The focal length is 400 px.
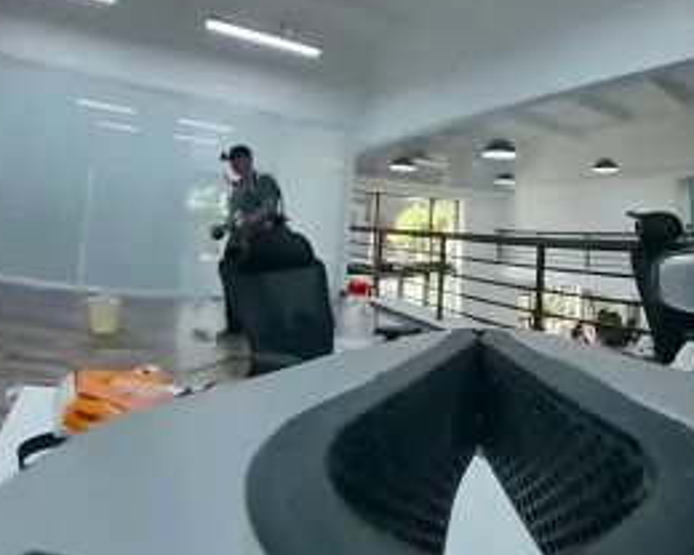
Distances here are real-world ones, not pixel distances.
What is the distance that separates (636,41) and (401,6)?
127.64 inches

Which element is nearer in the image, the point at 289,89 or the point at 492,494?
the point at 492,494

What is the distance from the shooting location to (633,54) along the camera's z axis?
193.2 cm

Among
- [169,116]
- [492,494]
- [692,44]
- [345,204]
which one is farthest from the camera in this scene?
[345,204]

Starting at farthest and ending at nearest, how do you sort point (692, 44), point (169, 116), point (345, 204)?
1. point (345, 204)
2. point (169, 116)
3. point (692, 44)

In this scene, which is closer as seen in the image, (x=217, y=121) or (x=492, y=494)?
(x=492, y=494)

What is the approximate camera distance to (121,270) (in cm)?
480.2

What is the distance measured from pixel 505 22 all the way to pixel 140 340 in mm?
4277

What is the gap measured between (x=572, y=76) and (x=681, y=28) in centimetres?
93.2

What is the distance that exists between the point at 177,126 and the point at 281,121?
1335mm

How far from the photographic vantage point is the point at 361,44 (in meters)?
5.105

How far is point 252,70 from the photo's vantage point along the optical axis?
5010 mm

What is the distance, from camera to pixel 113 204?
4.638m

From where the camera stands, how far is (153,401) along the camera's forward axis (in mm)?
576

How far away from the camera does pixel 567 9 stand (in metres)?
2.355

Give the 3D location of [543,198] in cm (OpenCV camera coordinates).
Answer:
(291.8, -107.7, 553.4)

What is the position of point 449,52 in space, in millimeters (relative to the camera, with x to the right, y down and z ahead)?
(1018, -2393, 3761)

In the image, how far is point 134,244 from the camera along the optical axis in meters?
4.808

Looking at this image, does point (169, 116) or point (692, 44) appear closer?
point (692, 44)

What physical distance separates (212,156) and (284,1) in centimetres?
209.9

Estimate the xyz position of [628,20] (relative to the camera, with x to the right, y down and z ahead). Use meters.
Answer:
(1.899, -1.704, 1.906)

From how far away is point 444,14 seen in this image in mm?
3790

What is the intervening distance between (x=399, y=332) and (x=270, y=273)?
2.054 ft
